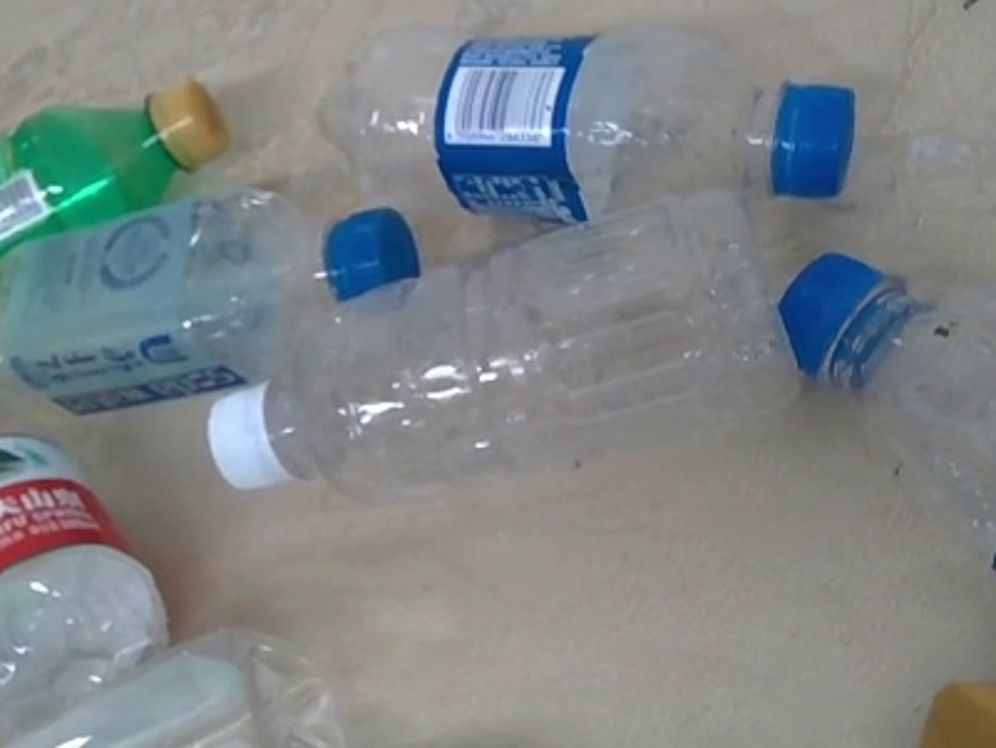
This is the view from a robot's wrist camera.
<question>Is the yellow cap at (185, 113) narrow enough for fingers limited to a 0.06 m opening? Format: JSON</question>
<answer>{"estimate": true}</answer>
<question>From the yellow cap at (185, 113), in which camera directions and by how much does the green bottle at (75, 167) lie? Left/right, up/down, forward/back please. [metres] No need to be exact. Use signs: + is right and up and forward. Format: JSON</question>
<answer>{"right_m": -0.04, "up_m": -0.02, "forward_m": 0.00}</answer>
